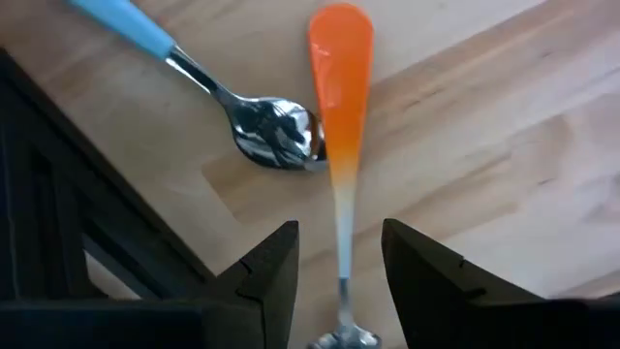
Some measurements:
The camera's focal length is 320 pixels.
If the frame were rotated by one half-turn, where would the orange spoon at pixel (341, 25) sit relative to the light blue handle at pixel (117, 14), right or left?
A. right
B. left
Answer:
B.
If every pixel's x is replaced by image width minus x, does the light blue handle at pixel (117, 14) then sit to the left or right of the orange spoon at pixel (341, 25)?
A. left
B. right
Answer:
B.
